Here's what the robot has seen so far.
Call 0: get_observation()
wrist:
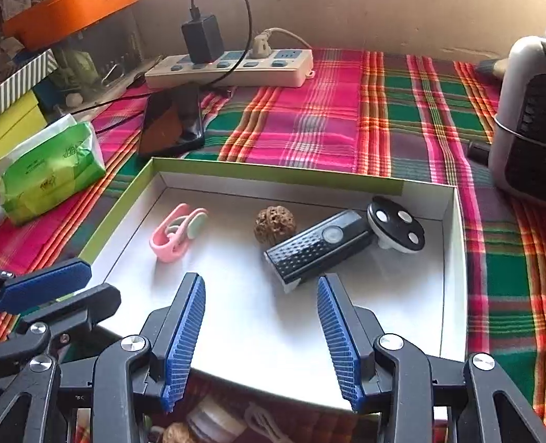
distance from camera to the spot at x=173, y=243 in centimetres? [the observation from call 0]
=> About 21.7 cm from the camera.
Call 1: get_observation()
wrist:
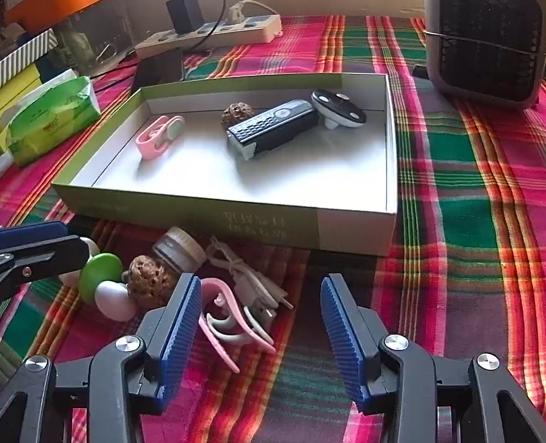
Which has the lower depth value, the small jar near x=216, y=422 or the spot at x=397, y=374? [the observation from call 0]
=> The spot at x=397, y=374 is closer to the camera.
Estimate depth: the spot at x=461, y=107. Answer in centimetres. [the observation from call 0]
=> Depth: 31.2 cm.
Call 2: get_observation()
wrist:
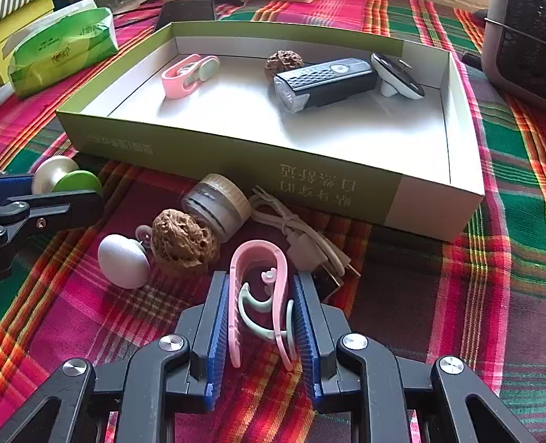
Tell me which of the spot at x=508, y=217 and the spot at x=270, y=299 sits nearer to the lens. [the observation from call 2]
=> That would be the spot at x=270, y=299.
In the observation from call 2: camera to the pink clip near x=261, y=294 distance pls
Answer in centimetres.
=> Its depth is about 12.6 cm.
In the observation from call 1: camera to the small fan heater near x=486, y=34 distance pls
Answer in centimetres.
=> It's roughly 18.7 cm from the lens.
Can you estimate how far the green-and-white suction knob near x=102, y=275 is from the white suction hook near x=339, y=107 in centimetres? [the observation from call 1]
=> It comes to 19.8 cm.
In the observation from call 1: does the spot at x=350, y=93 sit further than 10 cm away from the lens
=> yep
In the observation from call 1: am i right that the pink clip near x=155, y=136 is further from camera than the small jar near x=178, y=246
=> yep
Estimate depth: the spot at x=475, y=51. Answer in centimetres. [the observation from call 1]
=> Approximately 20.3 cm.
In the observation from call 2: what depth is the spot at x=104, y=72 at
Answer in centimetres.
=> About 19.2 cm from the camera.
